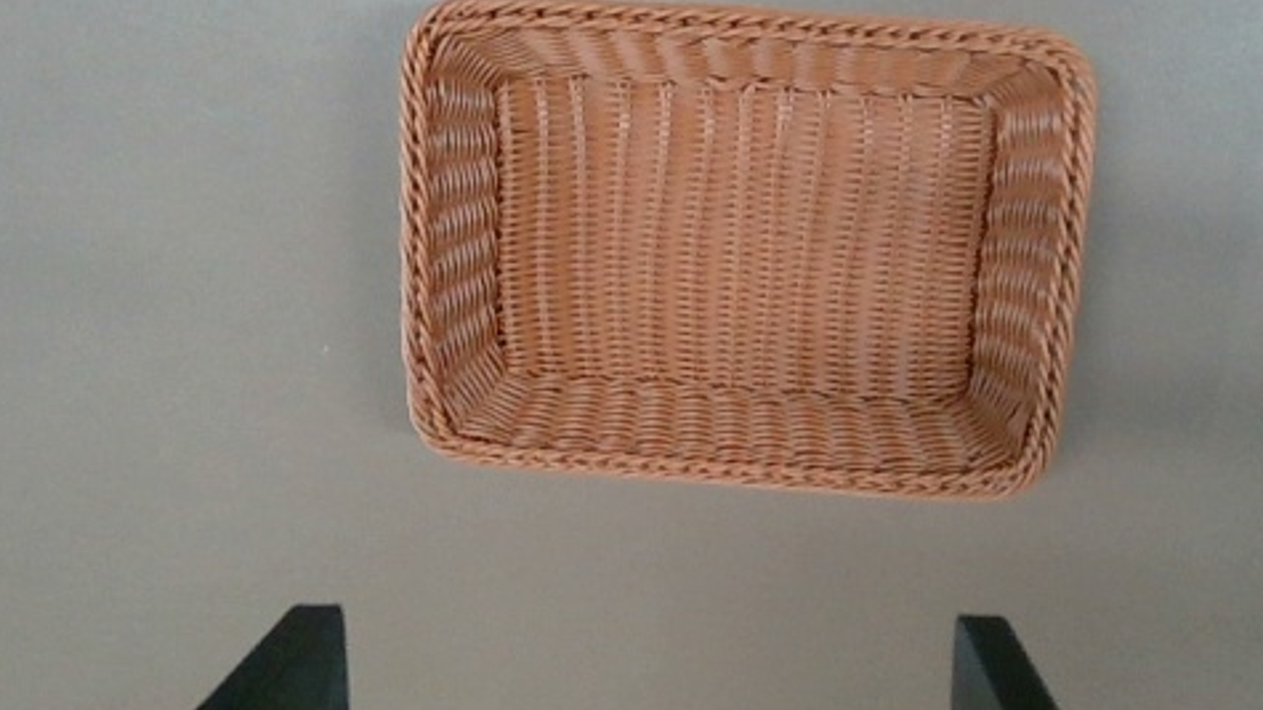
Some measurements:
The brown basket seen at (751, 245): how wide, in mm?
Probably around 243 millimetres.

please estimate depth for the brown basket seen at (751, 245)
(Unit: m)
Around 0.585 metres.

